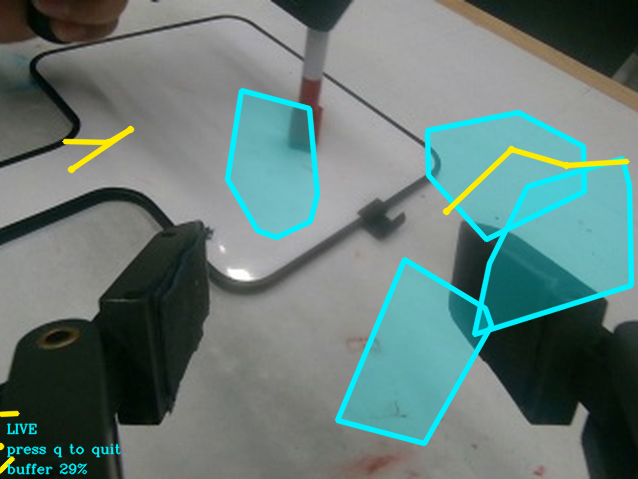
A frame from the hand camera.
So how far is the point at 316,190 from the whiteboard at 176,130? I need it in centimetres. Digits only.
8.2
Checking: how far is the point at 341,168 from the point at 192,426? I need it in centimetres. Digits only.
14.9
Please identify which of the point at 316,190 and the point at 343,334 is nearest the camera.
point at 343,334
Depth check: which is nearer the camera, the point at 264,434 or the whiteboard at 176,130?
point at 264,434
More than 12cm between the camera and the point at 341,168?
Yep
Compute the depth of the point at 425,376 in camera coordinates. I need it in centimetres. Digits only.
17.2
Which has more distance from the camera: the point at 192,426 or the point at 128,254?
point at 128,254
